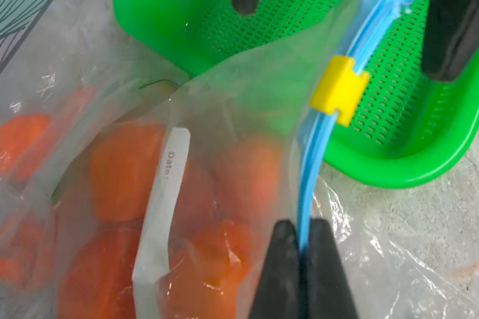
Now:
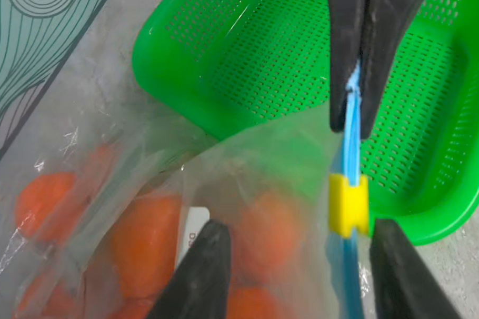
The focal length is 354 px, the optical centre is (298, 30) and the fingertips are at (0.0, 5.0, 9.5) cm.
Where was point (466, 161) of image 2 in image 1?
[456, 109]
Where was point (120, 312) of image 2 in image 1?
[96, 241]
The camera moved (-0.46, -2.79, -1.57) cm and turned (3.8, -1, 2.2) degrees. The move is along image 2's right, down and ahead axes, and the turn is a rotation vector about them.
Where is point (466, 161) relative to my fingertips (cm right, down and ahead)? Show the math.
In image 1: (456, 109)
Lens distortion: small, but non-square pixels can throw off triangulation
Estimated depth ≈ 26.6 cm
Right of the camera ≈ 12.7 cm
Down from the camera ≈ 9.2 cm
From the fingertips = (right, down, depth) - fingertips = (12.7, 9.2, 26.6) - (0.0, 5.0, 9.5) = (12.7, 4.2, 17.1) cm
Would closing now pinch that exact spot? no
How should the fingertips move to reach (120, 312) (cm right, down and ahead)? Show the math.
In image 1: (96, 241)
Lens distortion: small, but non-square pixels can throw off triangulation
Estimated depth ≈ 25.1 cm
Right of the camera ≈ -12.6 cm
Down from the camera ≈ 18.7 cm
From the fingertips = (right, down, depth) - fingertips = (-12.6, 18.7, 25.1) - (0.0, 5.0, 9.5) = (-12.6, 13.7, 15.6) cm
Would closing now pinch that exact spot? no
